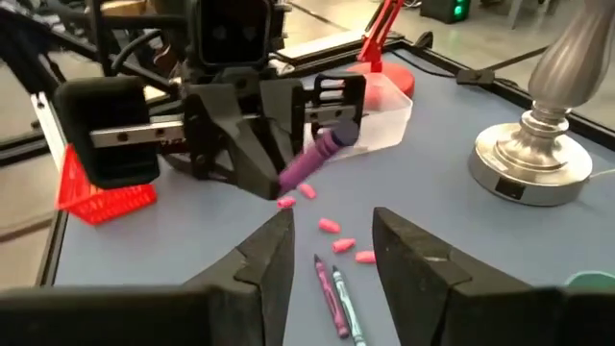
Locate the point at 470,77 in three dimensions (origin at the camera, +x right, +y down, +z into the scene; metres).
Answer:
(0.308, -0.175, 0.573)

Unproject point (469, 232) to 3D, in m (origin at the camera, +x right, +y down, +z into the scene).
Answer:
(0.189, 0.068, 0.353)

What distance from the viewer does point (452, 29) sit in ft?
11.25

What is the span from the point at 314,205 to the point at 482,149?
0.758 ft

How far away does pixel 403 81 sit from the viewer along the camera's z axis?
1.932ft

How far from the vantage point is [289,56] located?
784 mm

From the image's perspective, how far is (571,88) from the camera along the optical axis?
31.1cm

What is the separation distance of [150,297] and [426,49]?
803 millimetres

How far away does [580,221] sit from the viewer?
0.35 m

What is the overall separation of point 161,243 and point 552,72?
0.47 meters

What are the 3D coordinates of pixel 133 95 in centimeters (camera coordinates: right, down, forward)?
(-9.6, -4.3, 17.5)

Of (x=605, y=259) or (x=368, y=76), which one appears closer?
(x=605, y=259)

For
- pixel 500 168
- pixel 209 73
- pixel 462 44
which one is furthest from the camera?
pixel 462 44

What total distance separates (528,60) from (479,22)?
1.08 m

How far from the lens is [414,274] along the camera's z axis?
74 mm

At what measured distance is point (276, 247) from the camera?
74 mm

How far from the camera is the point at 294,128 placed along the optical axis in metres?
0.20

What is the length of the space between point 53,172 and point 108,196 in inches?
9.06

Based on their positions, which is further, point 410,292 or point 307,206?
point 307,206

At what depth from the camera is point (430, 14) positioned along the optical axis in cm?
377.8

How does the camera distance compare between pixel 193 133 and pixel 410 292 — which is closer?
pixel 410 292

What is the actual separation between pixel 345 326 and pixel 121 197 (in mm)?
327

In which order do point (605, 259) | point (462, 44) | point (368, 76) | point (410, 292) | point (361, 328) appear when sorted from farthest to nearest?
point (462, 44), point (368, 76), point (605, 259), point (361, 328), point (410, 292)
